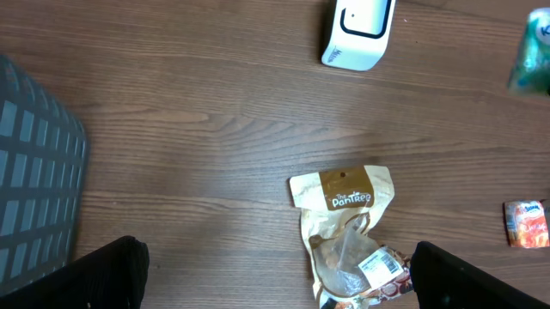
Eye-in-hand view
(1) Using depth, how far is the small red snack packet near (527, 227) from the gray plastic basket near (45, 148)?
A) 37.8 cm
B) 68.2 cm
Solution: B
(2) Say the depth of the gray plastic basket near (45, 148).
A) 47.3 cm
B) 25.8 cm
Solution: B
